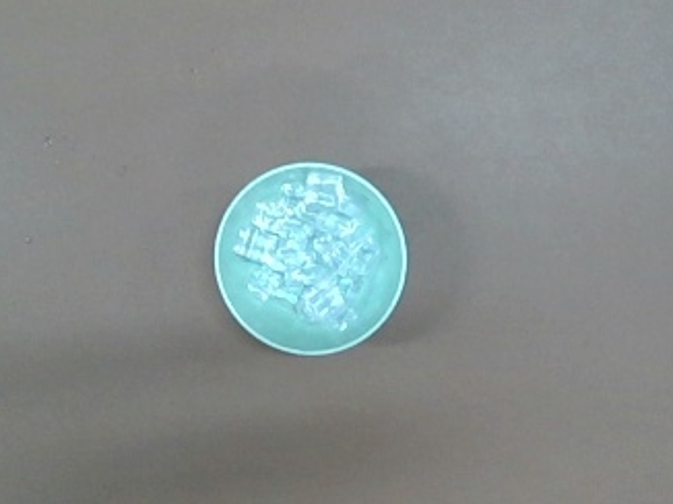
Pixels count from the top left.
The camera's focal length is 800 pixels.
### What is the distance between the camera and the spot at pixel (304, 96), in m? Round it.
0.60 metres

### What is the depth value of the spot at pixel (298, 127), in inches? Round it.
24 inches

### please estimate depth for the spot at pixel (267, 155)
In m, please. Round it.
0.61 metres

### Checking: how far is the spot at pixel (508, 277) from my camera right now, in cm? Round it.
60 centimetres

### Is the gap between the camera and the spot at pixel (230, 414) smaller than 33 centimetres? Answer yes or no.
no

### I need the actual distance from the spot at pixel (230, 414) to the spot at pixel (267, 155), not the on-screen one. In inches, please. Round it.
8 inches

